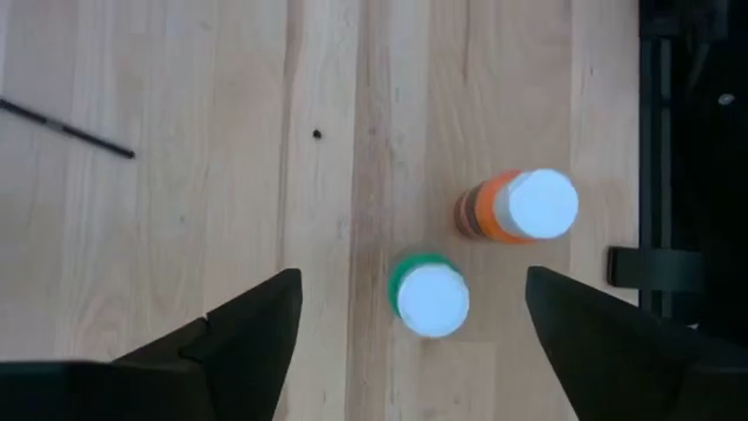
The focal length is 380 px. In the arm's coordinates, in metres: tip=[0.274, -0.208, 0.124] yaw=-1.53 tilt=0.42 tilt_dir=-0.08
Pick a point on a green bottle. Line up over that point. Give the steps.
Green bottle: pixel (429, 296)
Where the gripper would land: (384, 258)
Gap right in the picture ≈ 0.011 m
Gap up in the picture ≈ -0.009 m
Picture right, in the arm's axes = (cos(yaw), sin(yaw)) = (cos(-1.53), sin(-1.53)) = (0.041, -0.999)
Picture up, in the arm's axes = (-sin(yaw), cos(yaw)) = (0.999, 0.041)
Move = gap right * picture right + gap up * picture up = 0.011 * (0.041, -0.999) + (-0.009) * (0.999, 0.041) = (-0.009, -0.011) m
New position = tip + move = (0.274, -0.208) + (-0.009, -0.011) = (0.265, -0.219) m
Length of the move = sqrt((-0.009)^2 + (-0.011)^2) = 0.014 m
Lined up to begin with (within 0.02 m)? 0.014 < 0.02, so yes
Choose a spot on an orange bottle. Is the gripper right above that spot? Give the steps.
Orange bottle: pixel (514, 208)
Where the gripper would land: (384, 258)
Gap right in the picture ≈ 0.043 m
Gap up in the picture ≈ 0.022 m
Picture right, in the arm's axes = (cos(yaw), sin(yaw)) = (cos(-1.53), sin(-1.53)) = (0.041, -0.999)
Picture up, in the arm's axes = (-sin(yaw), cos(yaw)) = (0.999, 0.041)
Move = gap right * picture right + gap up * picture up = 0.043 * (0.041, -0.999) + 0.022 * (0.999, 0.041) = (0.024, -0.042) m
New position = tip + move = (0.274, -0.208) + (0.024, -0.042) = (0.298, -0.250) m
Length of the move = sqrt(0.024^2 + (-0.042)^2) = 0.048 m
Lined up (within 0.02 m)? 0.048 >= 0.02, so no
